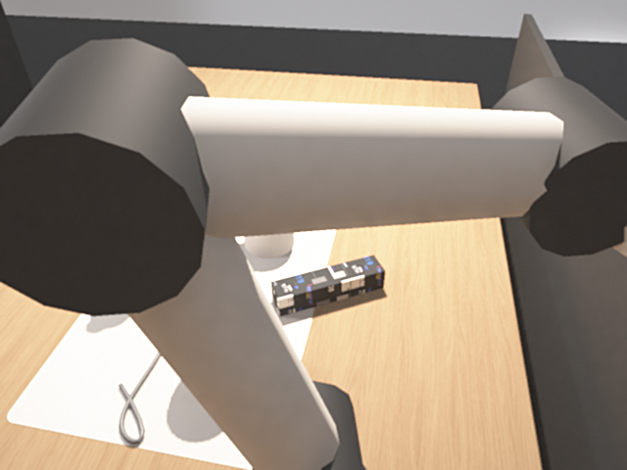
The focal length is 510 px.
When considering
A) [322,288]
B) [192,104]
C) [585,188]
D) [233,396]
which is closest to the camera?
[192,104]

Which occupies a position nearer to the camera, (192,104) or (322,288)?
(192,104)

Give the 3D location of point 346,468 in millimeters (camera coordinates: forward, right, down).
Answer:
(457, 29, 208)

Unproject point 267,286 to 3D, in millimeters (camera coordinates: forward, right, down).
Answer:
(844, -75, 85)

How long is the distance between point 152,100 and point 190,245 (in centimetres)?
7.4

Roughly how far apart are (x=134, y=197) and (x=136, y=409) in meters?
0.52

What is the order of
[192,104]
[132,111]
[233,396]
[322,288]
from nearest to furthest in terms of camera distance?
[132,111] < [192,104] < [233,396] < [322,288]

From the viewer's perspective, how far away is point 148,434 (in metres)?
0.64

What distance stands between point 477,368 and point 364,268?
223 millimetres

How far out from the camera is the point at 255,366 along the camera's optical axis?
0.35 meters

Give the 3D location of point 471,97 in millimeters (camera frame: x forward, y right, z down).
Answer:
(1417, 437, -380)

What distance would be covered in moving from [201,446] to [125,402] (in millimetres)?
122

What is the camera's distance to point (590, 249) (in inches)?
16.60

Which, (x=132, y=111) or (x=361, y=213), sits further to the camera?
(x=361, y=213)

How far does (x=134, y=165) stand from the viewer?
21.8cm

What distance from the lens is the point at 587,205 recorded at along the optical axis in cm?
39.2

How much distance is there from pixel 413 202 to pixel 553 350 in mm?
664

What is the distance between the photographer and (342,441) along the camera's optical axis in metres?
0.48

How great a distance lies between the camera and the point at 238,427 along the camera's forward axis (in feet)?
1.25

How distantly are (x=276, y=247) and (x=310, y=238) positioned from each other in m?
0.08

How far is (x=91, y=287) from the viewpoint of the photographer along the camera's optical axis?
25.8 cm

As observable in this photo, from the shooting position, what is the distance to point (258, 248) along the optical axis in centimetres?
88.7

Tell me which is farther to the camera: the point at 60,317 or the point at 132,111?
the point at 60,317
